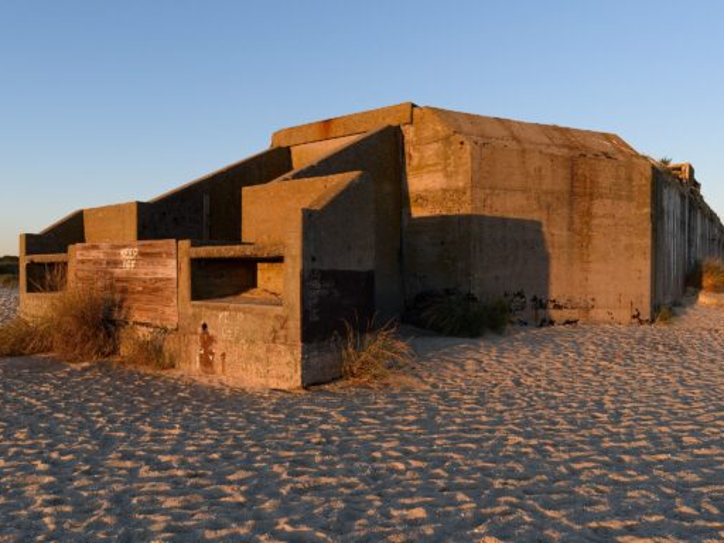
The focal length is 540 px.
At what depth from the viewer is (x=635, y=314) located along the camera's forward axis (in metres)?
11.1

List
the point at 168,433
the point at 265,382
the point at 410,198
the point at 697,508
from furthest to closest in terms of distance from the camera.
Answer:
the point at 410,198 > the point at 265,382 > the point at 168,433 > the point at 697,508

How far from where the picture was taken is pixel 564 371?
7.44 meters

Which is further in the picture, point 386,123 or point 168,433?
point 386,123

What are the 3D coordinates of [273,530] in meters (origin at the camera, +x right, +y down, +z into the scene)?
(-0.50, 1.47, 3.07)

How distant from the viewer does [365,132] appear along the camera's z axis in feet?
36.0

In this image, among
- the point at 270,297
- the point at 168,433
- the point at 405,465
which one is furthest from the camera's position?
the point at 270,297

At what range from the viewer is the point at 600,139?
12.3 meters

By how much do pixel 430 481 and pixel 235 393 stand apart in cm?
325

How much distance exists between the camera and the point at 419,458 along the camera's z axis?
4221mm

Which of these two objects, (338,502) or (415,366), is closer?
(338,502)

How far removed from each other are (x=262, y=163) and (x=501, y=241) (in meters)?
5.25

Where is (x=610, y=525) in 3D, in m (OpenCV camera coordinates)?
(1.43, 1.47, 3.15)

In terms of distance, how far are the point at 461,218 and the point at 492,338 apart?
225 cm

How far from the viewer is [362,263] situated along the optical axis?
7.09 m

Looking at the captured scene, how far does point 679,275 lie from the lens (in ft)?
50.5

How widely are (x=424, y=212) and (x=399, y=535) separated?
7816mm

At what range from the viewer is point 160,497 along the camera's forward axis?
353 centimetres

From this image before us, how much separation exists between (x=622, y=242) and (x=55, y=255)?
11.0 m

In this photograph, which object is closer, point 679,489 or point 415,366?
point 679,489

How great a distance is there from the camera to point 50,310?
9234mm

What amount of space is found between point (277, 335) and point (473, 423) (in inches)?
99.4

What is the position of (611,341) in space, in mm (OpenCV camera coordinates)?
(4291, 1204, 9370)
